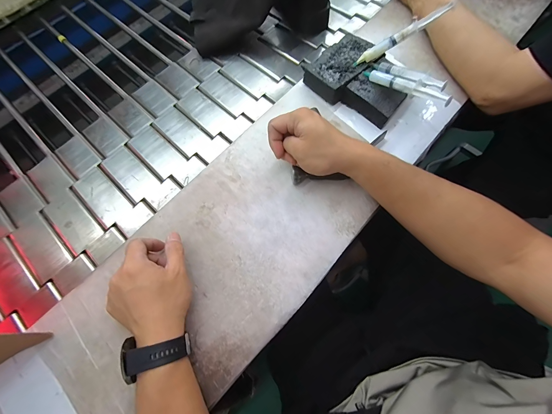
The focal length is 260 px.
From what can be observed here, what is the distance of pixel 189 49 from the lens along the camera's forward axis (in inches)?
24.01

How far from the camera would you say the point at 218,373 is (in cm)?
31.8

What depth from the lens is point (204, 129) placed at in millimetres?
517

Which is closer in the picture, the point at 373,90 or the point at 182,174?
the point at 373,90

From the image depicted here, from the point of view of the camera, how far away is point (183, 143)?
50.7 centimetres

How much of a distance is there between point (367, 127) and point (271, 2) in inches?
13.57

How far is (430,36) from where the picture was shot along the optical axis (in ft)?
1.56

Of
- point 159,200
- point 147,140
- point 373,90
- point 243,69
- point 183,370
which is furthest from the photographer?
point 243,69

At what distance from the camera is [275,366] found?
0.48 metres

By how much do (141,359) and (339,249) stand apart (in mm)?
271

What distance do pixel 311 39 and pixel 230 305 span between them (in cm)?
61.2

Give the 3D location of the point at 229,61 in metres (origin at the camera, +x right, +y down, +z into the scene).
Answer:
(-0.105, -0.331, 0.584)

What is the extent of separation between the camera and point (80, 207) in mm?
468

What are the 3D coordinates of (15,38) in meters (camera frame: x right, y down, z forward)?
(-0.660, -0.425, 0.649)

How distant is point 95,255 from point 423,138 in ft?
1.93

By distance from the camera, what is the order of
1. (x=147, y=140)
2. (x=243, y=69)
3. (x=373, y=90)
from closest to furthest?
(x=373, y=90) → (x=147, y=140) → (x=243, y=69)

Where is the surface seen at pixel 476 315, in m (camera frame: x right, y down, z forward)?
(0.329, 0.178, 0.421)

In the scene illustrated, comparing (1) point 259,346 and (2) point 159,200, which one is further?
(2) point 159,200

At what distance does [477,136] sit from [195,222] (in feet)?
3.96

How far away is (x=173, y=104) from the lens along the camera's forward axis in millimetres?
542

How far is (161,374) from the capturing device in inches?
10.54

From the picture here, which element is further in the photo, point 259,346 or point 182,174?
point 182,174

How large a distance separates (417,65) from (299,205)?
359mm
